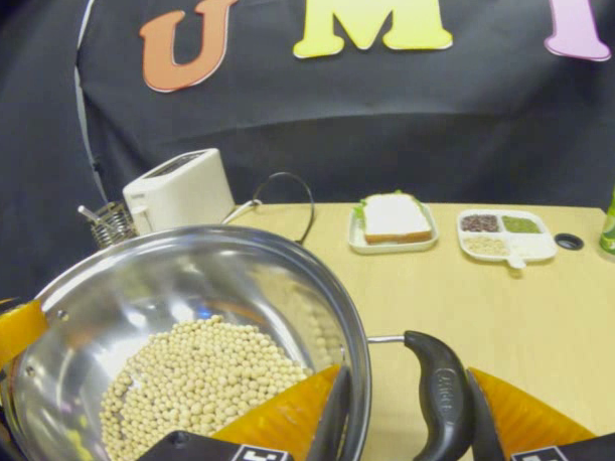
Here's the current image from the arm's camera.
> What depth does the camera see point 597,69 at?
Its depth is about 43.1 cm.
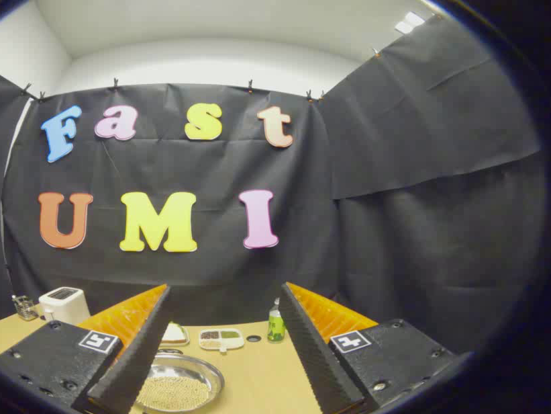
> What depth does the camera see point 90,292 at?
Its depth is about 63.8 cm.
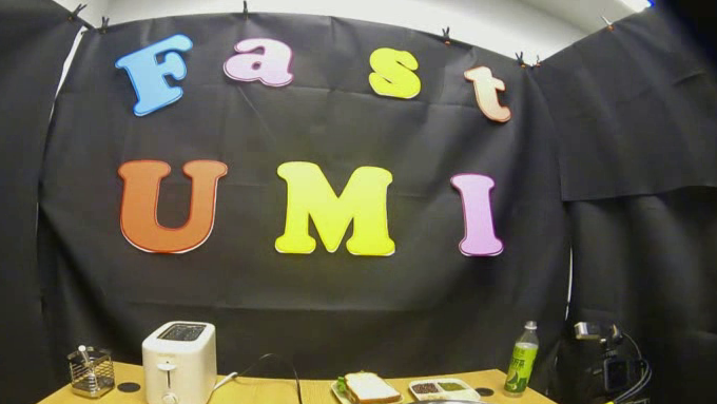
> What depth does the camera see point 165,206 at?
Its depth is about 80.5 cm.
